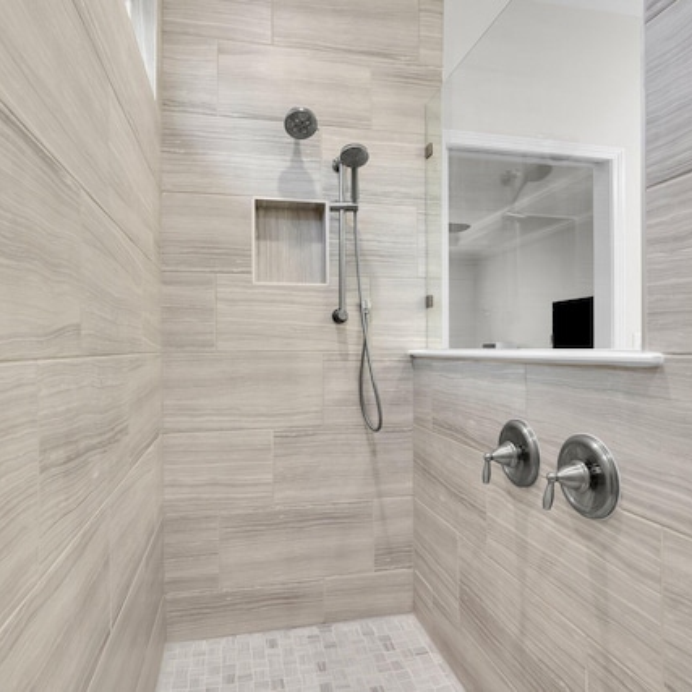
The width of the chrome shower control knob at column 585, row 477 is 0.2 m.
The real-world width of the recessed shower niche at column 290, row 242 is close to 0.3 m.
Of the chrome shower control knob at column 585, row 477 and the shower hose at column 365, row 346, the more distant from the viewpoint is the shower hose.
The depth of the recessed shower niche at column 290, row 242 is 2.1 m.
